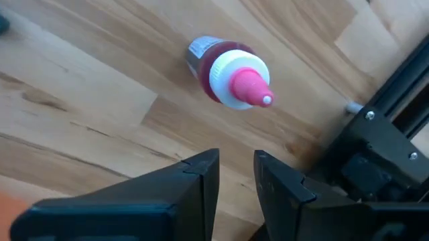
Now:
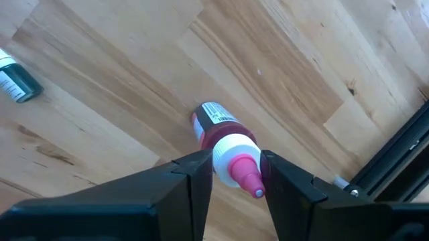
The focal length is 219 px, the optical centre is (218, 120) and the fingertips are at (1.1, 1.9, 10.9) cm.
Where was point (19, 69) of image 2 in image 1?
out of view
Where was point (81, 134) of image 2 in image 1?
[67, 75]
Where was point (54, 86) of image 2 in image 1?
[22, 18]
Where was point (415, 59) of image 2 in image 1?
out of view
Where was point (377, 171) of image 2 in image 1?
[394, 91]
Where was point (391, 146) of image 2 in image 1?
[409, 63]
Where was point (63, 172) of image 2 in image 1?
[57, 119]
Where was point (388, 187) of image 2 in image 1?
[407, 107]
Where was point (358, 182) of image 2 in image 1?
[375, 103]
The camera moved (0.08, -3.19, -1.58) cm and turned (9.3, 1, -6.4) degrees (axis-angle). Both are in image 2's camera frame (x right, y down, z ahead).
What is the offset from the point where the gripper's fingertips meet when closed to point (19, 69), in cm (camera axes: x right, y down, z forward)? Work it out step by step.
Match in image 1: out of view, so can't triangulate
Depth by eye ≈ 15.3 cm
Right of the camera ≈ -14.1 cm
Down from the camera ≈ -3.6 cm
Offset = (right, down, depth) − fingertips = (-14.1, -3.6, 15.3) − (1.1, 1.9, 10.9) = (-15.2, -5.5, 4.4) cm
If I closed now, would that point be between the fingertips? no
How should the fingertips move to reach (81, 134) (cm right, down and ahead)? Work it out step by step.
Match in image 1: (67, 75)
Lens distortion: small
Without the rotation = (67, 75) rotated by (-9.3, -1, 6.4) degrees = (69, 94)
Parallax in y = 94 − 134 = -40 px
Pixels from centre = 94 − 120 = -26 px
Depth = (focal length × move down − pixels from centre × move ahead) ÷ parallax = (219 × (-3.19) − (-26) × (-1.58)) ÷ (-40) = (-698.61 − 41.08) ÷ (-40) = -739.69 ÷ (-40) = 18.5 cm
Right of the camera ≈ -11.7 cm
Down from the camera ≈ 1.3 cm
Offset = (right, down, depth) − fingertips = (-11.7, 1.3, 18.5) − (1.1, 1.9, 10.9) = (-12.8, -0.6, 7.6) cm
If I closed now, would that point be between the fingertips? no
